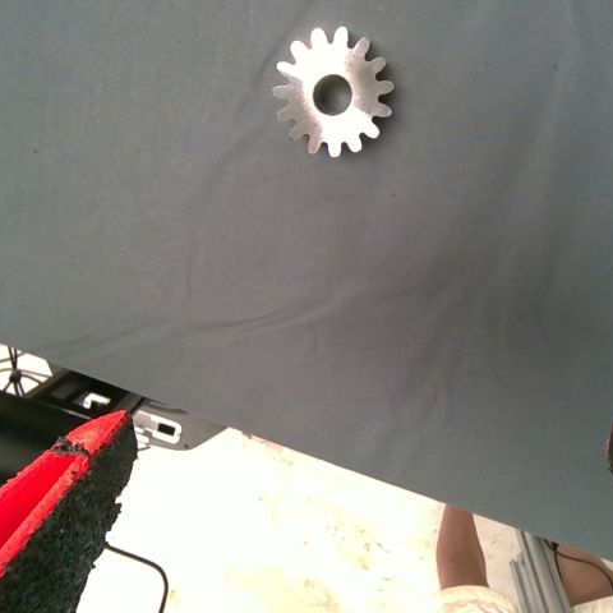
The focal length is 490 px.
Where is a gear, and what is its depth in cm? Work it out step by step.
Position in the image: (322, 60)
Endpoints: (293, 42), (366, 135)
Size in pixels = √((366 - 293)² + (135 - 42)²) = 118 px
Actual size ≈ 4.6 cm
Depth = focal length · actual size / size in pixels = 490 · 4.6 / 118 = 19.1 cm
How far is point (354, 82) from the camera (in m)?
0.20
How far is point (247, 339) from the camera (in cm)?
29.3
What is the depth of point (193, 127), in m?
0.24
